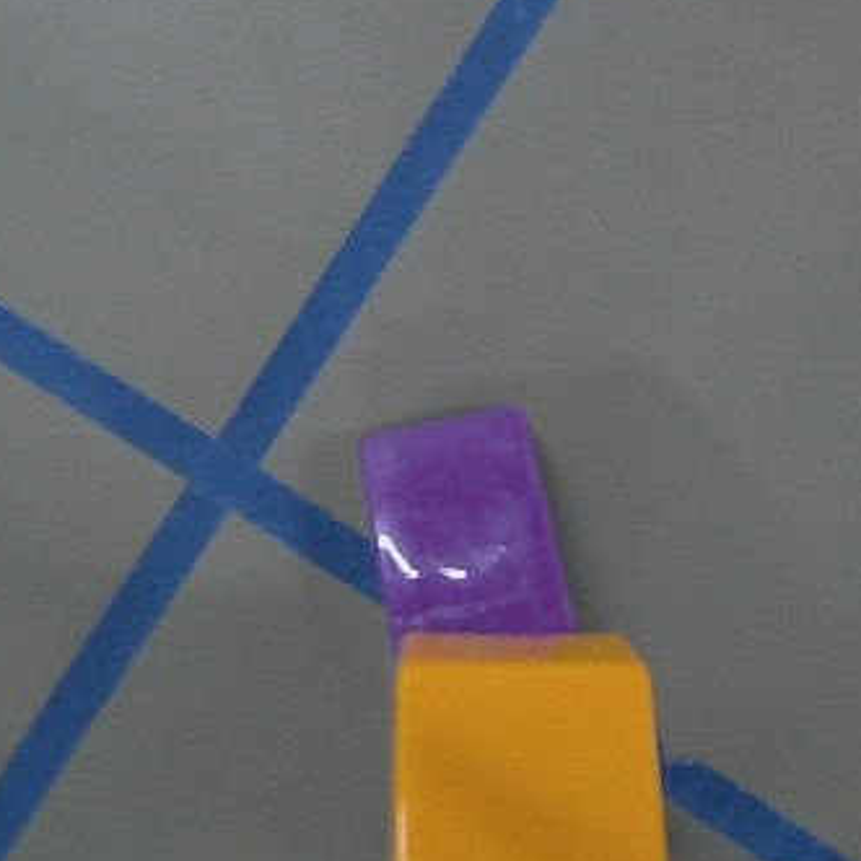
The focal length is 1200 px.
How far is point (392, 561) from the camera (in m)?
0.206
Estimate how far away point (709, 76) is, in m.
0.236
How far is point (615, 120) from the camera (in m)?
0.236
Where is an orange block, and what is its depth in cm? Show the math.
Location: (530, 810)
Endpoints: (395, 805), (660, 805)
Size in pixels = 660 - 395 = 265 px
Physical size ≈ 3.1 cm
Depth = focal length × physical size / size in pixels = 1200 × 3.1 / 265 = 14.0 cm
